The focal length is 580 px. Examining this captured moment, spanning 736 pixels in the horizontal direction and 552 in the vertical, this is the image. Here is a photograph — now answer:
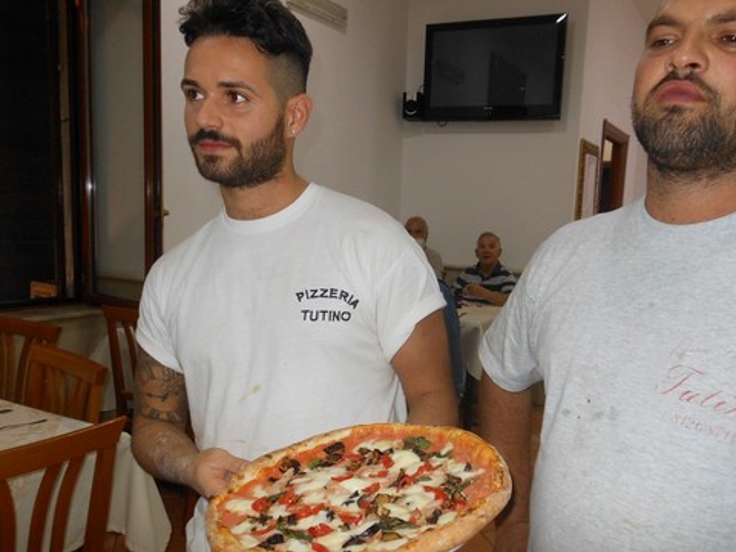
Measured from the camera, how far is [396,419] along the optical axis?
4.28ft

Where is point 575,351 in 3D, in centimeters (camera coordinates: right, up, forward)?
(36, -13, 98)

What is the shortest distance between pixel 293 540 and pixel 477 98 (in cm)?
450

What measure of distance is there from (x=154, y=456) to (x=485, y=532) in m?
2.08

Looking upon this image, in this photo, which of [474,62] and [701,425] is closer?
[701,425]

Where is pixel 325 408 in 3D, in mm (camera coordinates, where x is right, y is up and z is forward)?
(-83, -265, 1166)

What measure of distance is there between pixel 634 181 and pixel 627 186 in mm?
436

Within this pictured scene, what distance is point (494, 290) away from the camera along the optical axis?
453 cm

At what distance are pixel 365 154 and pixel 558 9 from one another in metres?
1.96

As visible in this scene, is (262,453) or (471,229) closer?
(262,453)

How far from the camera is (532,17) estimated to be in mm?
4575

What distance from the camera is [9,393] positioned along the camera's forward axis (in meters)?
2.59

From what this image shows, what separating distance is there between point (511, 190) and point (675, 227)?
166 inches

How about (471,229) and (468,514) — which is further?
(471,229)

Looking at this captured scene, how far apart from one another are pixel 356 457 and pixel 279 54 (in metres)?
0.86

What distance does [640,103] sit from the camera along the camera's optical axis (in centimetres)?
98

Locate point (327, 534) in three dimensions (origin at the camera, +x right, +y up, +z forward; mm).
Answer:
(-65, -419, 944)

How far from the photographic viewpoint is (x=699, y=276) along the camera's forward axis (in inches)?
34.7

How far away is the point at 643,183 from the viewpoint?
25.5 feet

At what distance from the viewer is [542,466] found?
3.38 ft

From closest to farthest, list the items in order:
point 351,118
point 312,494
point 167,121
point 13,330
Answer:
1. point 312,494
2. point 13,330
3. point 167,121
4. point 351,118

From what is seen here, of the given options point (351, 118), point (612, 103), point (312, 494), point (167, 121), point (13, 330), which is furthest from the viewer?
point (612, 103)

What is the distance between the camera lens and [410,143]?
214 inches
